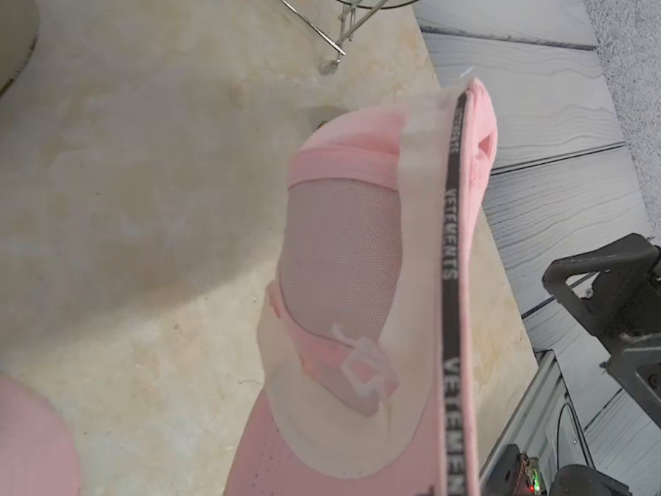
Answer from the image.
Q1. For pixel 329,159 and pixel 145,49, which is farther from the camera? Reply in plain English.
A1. Looks like pixel 145,49.

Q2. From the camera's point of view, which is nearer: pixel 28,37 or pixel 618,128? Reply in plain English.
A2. It looks like pixel 28,37 is nearer.

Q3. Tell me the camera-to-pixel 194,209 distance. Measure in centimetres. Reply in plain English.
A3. Roughly 36.8 centimeters from the viewpoint.

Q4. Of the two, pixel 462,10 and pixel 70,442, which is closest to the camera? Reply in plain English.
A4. I'd say pixel 70,442.

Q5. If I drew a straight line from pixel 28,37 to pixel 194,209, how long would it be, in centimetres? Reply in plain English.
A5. 12.4 centimeters

